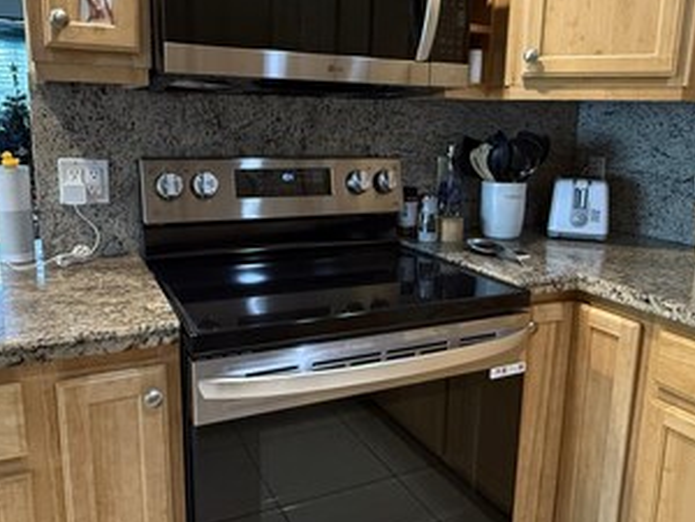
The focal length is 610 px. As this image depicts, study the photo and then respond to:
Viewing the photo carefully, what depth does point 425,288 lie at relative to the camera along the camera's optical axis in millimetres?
1402

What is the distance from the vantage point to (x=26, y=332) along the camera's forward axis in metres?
1.01

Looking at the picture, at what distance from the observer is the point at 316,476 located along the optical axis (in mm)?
1224

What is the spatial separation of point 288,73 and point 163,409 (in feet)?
2.45

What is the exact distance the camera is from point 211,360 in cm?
105

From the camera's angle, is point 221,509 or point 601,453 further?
point 601,453

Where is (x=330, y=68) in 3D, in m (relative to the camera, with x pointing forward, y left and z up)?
(1.37, 0.04, 0.44)

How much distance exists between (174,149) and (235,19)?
0.46m

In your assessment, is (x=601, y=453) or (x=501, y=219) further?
(x=501, y=219)

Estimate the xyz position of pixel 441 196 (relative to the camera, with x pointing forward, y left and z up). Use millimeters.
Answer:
(1874, -292, 205)

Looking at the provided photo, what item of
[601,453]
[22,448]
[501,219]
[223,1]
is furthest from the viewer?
[501,219]

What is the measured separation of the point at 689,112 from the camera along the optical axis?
1843 millimetres

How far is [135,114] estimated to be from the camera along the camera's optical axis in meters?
1.55

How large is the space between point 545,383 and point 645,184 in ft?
2.83

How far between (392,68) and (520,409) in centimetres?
87

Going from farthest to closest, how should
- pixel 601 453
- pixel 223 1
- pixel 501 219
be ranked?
1. pixel 501 219
2. pixel 601 453
3. pixel 223 1

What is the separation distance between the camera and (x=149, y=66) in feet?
4.31

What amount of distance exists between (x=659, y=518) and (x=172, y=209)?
1378mm

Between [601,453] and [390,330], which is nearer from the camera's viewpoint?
[390,330]

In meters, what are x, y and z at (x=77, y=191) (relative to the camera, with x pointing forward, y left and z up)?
(1.50, 0.67, 0.18)

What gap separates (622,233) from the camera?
204 cm

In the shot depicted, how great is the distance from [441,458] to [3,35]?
5472 millimetres

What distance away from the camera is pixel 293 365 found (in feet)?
3.65
